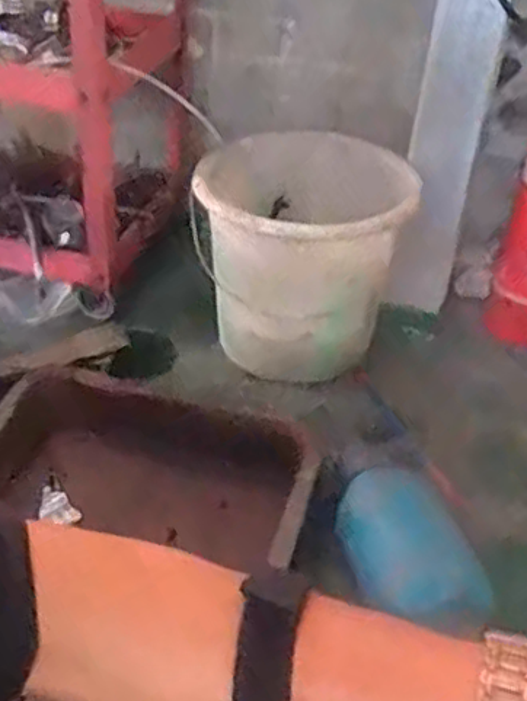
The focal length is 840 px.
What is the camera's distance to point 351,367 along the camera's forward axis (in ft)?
4.488

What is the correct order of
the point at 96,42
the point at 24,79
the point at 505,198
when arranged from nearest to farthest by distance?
the point at 96,42 → the point at 24,79 → the point at 505,198

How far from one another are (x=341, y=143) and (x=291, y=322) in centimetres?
33.2

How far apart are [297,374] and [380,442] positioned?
0.562ft

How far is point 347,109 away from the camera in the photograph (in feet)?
5.192

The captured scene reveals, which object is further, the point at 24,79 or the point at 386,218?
the point at 24,79

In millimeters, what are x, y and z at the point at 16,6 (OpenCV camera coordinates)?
(-411, -567, 1393)

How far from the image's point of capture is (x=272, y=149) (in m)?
1.359

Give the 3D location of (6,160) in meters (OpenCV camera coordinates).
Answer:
(-0.482, -0.353, 1.554)

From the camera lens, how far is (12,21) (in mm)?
1428

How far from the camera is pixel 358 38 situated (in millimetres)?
1500

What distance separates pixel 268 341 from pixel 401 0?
62.5 centimetres

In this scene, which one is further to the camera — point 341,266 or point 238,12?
point 238,12

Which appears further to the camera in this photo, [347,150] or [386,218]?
[347,150]

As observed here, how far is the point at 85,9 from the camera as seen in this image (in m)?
1.142

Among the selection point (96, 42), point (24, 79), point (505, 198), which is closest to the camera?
point (96, 42)

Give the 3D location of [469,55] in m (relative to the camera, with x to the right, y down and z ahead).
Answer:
(0.280, -0.404, 1.214)

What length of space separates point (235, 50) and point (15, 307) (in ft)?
2.178

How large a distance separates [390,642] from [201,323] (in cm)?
107.4

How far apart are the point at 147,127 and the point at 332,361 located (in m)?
0.569

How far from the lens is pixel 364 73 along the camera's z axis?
1543 mm

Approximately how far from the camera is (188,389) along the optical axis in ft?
4.476

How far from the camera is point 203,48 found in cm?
146.7
